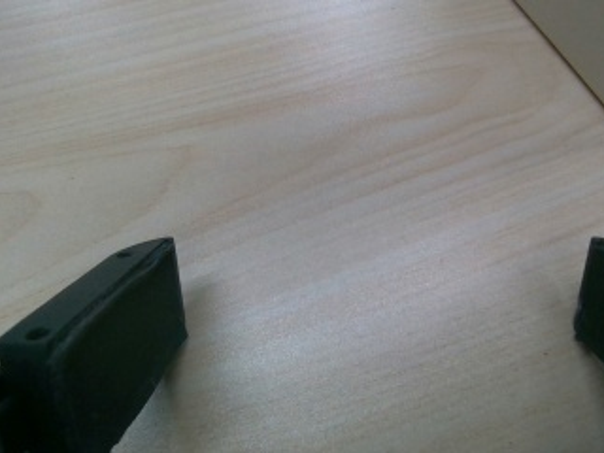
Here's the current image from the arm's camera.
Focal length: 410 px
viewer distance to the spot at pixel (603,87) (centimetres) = 11.5
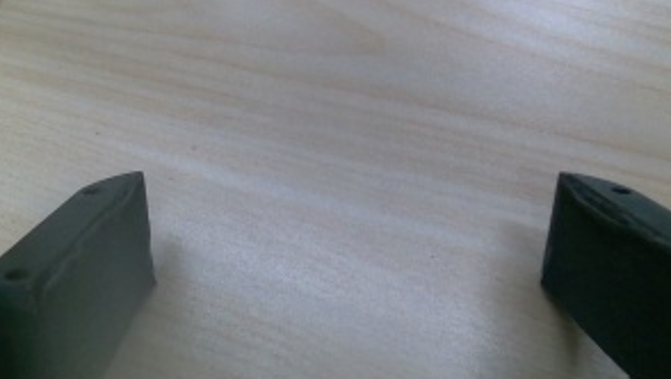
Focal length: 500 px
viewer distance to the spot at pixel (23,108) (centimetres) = 15.4
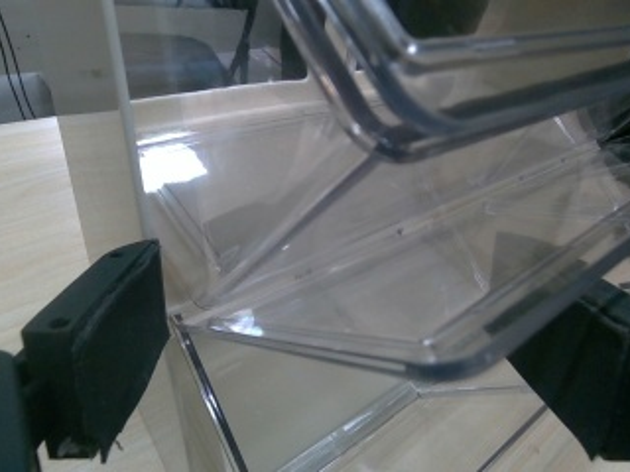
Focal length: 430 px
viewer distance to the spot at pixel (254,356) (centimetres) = 24.7
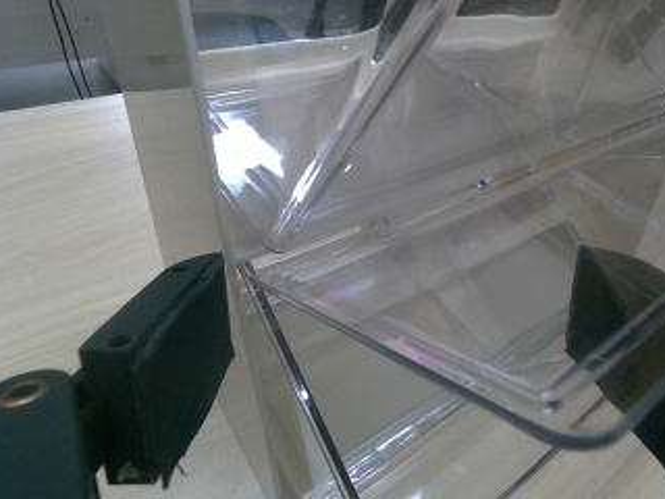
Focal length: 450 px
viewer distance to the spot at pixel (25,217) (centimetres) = 29.7
